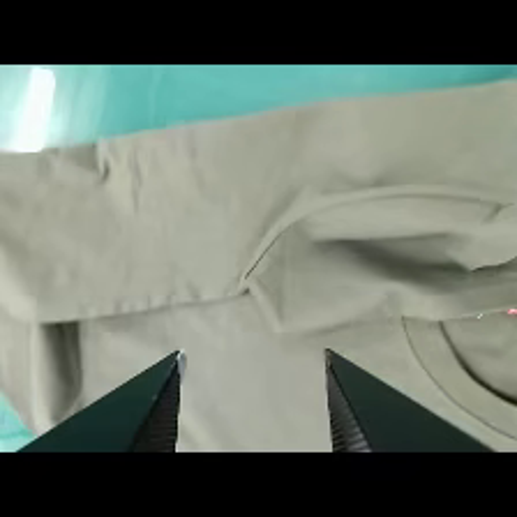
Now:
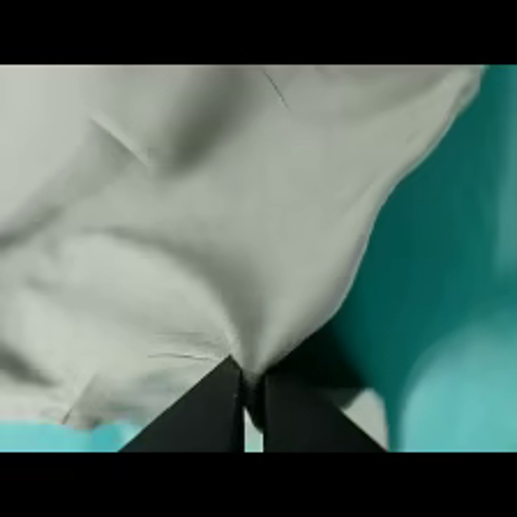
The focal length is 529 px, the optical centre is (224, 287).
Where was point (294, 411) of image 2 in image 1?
on the gripper
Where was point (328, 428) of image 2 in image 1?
on the gripper
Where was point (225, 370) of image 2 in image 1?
on the gripper
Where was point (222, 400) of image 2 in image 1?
on the gripper
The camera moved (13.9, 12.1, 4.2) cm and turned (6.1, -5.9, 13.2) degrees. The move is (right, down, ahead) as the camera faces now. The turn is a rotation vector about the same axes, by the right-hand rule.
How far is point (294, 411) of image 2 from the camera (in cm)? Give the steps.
Same point in image 1: it moves with the camera, so can't triangulate
Depth by eye ≈ 12.4 cm
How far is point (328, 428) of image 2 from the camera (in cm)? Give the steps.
Same point in image 1: it moves with the camera, so can't triangulate
Depth by eye ≈ 11.4 cm
